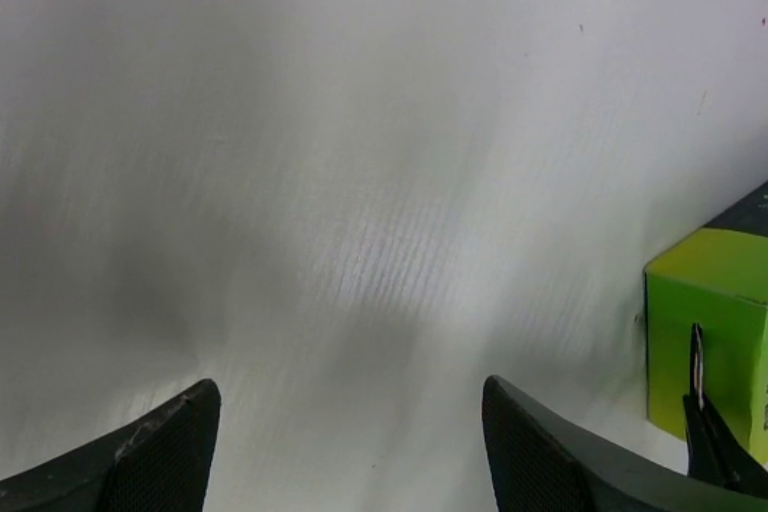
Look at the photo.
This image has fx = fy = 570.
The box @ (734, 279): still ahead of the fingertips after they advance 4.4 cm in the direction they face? Yes.
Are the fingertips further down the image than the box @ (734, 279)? Yes.
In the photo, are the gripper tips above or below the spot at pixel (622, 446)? Above.
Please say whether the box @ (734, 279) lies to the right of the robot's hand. Yes.
